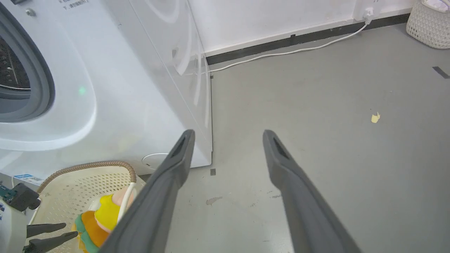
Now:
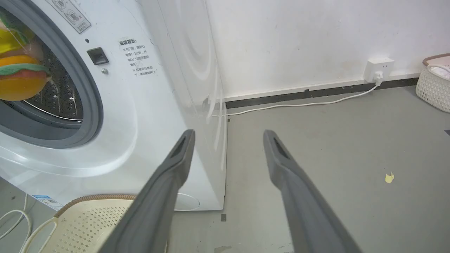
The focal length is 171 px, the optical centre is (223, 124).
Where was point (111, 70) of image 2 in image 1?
[38, 9]
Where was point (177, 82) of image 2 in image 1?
[122, 15]
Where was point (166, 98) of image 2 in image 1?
[112, 37]
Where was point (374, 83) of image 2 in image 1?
[363, 22]
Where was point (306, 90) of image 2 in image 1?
[292, 35]
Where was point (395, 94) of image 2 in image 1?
[385, 33]
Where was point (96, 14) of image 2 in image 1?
out of view
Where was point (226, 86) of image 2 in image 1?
[204, 38]
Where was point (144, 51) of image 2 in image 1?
out of view
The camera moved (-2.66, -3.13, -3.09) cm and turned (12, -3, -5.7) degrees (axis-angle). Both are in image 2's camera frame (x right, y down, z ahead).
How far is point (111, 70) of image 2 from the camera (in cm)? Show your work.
Match in image 1: (38, 9)
Lens distortion: too large to triangulate
Depth by eye ~ 25.2 cm
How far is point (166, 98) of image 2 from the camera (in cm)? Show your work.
Match in image 1: (112, 37)
Lens distortion: small
Corrected for the turn = (112, 37) rotated by (-12, 3, 5.7) degrees = (139, 71)
Parallax in x = 139 - 166 = -27 px
Pixels from centre = 139 - 223 = -84 px
Depth = (focal length * move right - pixels from centre * move ahead) / parallax = (171 * (-2.66) - (-84) * (-3.09)) / (-27) = (-454.86 - 259.56) / (-27) = -714.42 / (-27) = 26.5 cm
